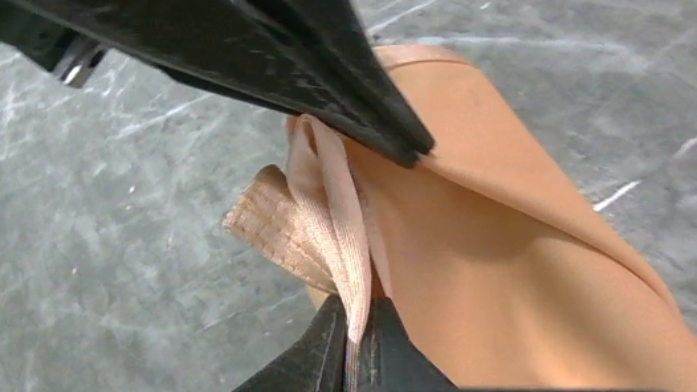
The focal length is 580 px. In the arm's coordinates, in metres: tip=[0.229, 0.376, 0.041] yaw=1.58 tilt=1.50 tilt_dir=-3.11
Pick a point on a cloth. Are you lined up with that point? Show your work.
Cloth: at (468, 235)
Where the gripper would land if lowered straight down: (364, 307)
Error right in the image: about 0.026 m
Error up in the image: about 0.025 m
Image right, in the arm's axes = (cos(yaw), sin(yaw)) = (cos(1.58), sin(1.58)) = (-0.009, 1.000)
Image up, in the arm's axes = (-sin(yaw), cos(yaw)) = (-1.000, -0.009)
Move = error right * image right + error up * image up = 0.026 * (-0.009, 1.000) + 0.025 * (-1.000, -0.009) = (-0.025, 0.026) m
Target = tip + move = (0.229, 0.376) + (-0.025, 0.026) = (0.204, 0.402) m
Length of the move = sqrt((-0.025)^2 + 0.026^2) = 0.036 m
Lined up (within 0.02 m)? 0.036 >= 0.02, so no
